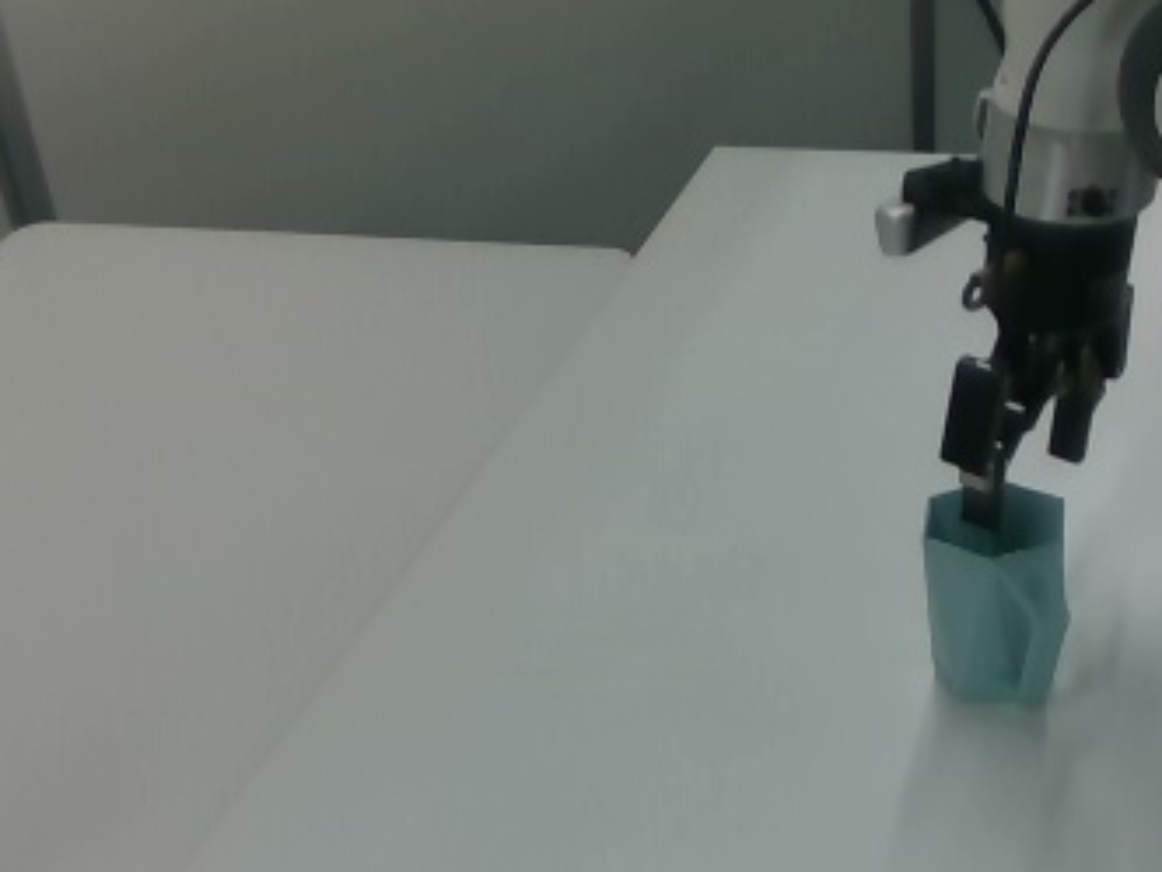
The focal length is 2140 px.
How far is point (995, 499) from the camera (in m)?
1.149
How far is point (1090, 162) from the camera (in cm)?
103.5
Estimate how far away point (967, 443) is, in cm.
112.0
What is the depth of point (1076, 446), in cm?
121.1
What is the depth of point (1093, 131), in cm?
102.7
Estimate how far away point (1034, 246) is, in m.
1.092
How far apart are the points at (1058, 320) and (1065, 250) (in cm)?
3.8
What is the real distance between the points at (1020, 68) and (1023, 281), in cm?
10.8
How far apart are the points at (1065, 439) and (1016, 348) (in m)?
0.119
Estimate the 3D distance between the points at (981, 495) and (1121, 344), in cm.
13.0
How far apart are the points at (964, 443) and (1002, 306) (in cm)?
7.2
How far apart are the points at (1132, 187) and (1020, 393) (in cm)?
12.7
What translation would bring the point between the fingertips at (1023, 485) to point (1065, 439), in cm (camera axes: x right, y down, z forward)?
2.8, -2.8, 2.1
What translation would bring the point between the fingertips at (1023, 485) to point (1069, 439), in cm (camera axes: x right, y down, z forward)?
3.0, -2.8, 1.9
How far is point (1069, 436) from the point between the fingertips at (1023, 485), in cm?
4.5
